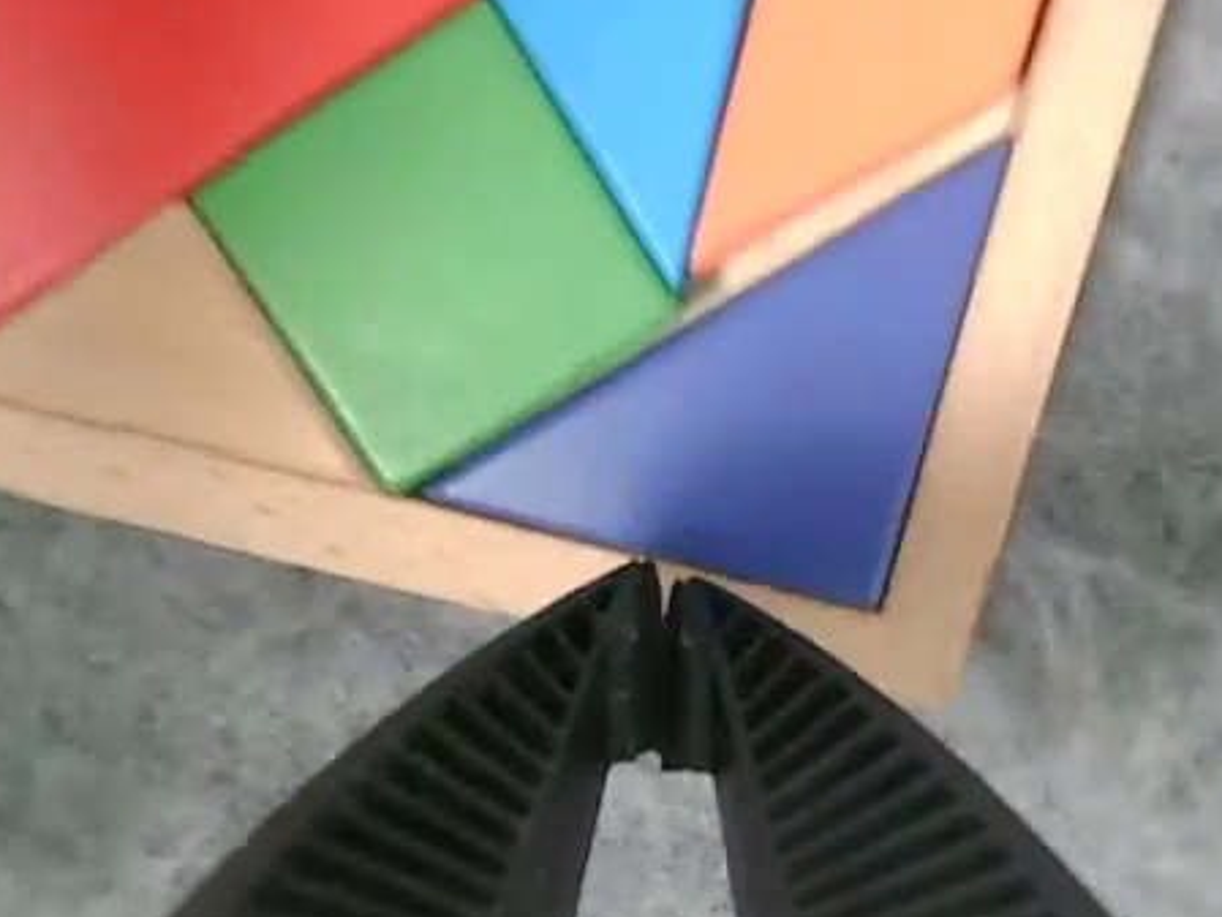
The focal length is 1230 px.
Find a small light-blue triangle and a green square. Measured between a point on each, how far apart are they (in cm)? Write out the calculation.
Small light-blue triangle: at (627, 1), depth ≈ 12.3 cm
Green square: at (434, 246), depth ≈ 13.0 cm
Offset across the image ≈ 3.1 cm
Depth offset = 13.0 - 12.3 = 0.7 cm
Distance = sqrt(offset across the image^2 + depth offset^2) = sqrt(3.1^2 + 0.7^2) = 3.2 cm
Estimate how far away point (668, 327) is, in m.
0.129
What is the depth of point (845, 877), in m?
0.087
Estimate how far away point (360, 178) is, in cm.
12.9
